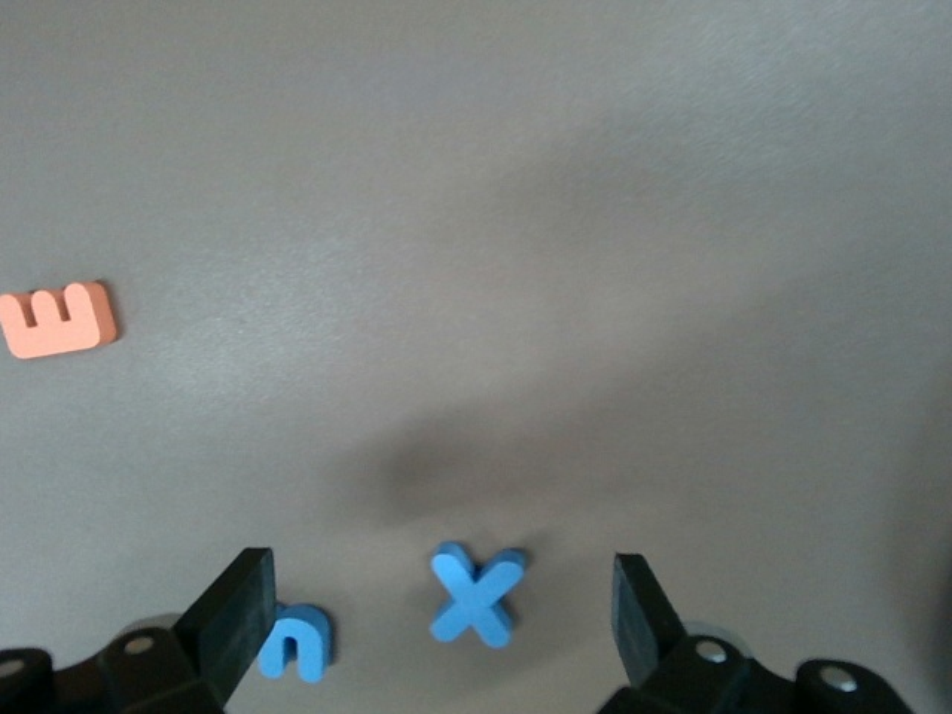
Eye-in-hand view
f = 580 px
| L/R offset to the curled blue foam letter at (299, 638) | 5.1 centimeters to the left |
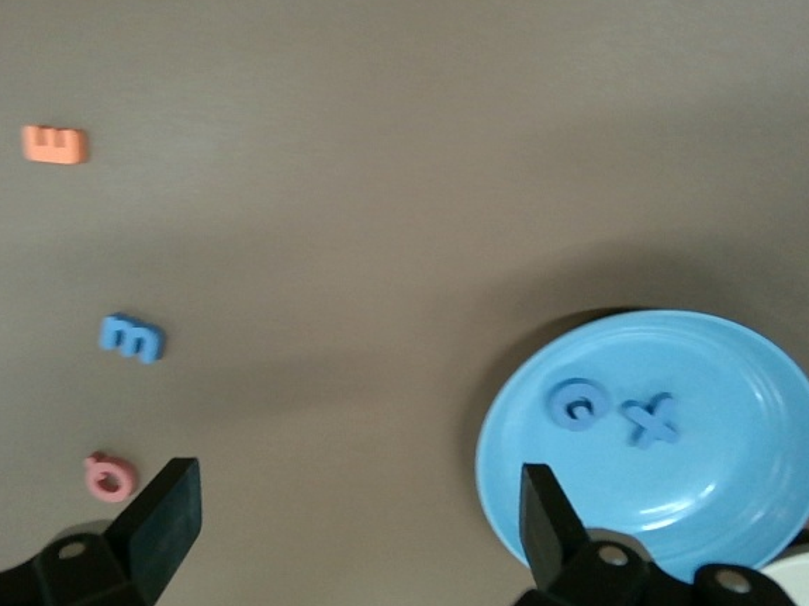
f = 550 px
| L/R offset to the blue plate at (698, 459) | 19.9 centimeters to the right |
